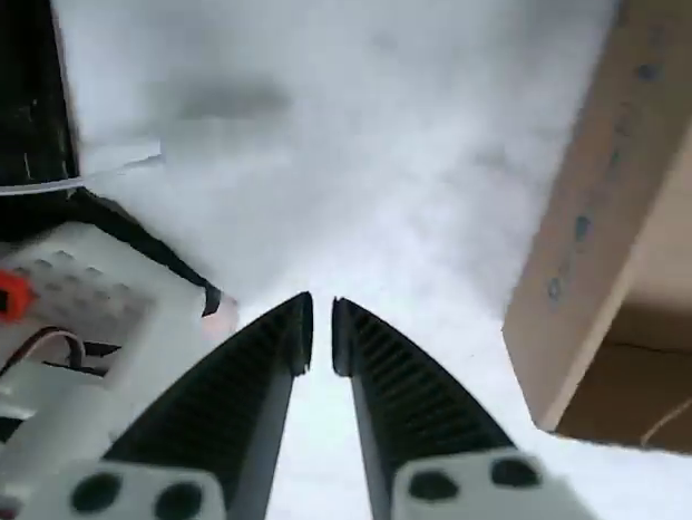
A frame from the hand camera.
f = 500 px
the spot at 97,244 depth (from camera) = 8 inches
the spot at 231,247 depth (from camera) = 8 inches
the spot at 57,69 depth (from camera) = 7 inches
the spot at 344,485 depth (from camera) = 10 inches
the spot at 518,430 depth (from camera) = 9 inches
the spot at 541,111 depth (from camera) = 7 inches
